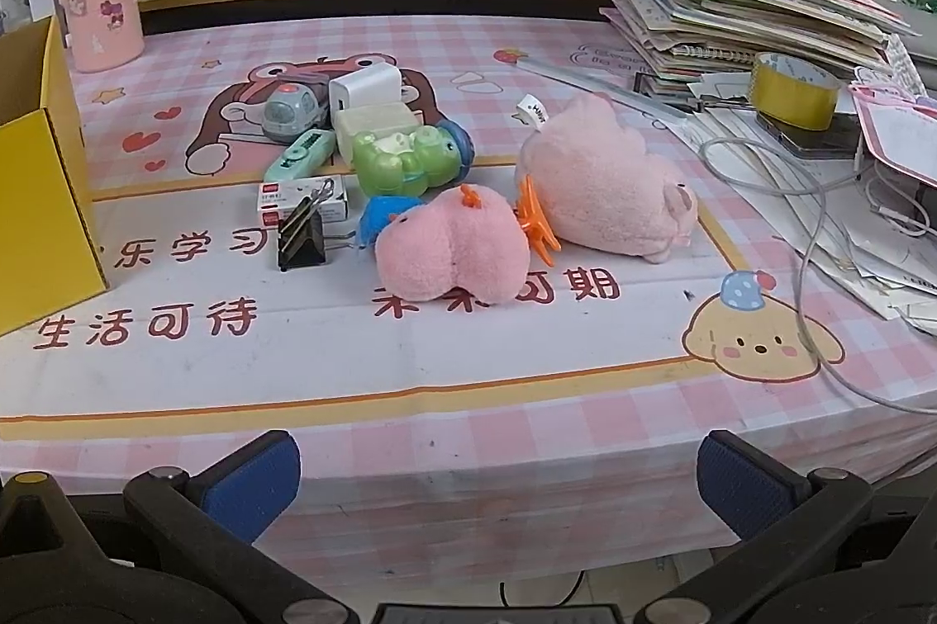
If this photo is mirrored horizontally, which side of the larger pink plush at (601, 191) will the small pink plush at (453, 254) be on, right or left?
right
Does dragging the mint correction tape leftward take it away from the middle of the image?
yes
After swapping the small pink plush at (453, 254) with the black binder clip, is the small pink plush at (453, 254) on the left or right side of the black binder clip, as seen by the camera?
left
To drag a cursor across this photo from the larger pink plush at (601, 191) to the mint correction tape, which way would you move the mouse, right or left?
left
Of the left or right border of the picture, which does the black binder clip sit away from?
right
